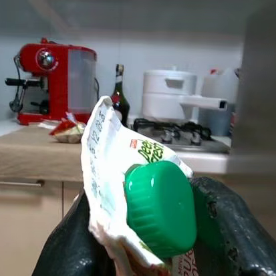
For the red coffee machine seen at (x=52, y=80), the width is 13 inches.
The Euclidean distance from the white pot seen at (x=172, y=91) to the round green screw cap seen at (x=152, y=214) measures 34 inches.
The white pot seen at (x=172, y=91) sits 35 inches from the camera.
